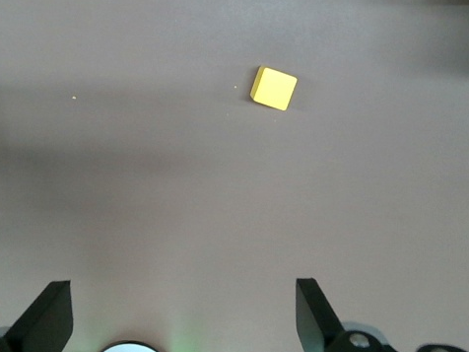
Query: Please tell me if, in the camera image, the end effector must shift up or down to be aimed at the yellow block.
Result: up
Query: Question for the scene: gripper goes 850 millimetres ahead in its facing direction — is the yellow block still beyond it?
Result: no
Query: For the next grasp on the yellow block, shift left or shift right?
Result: right
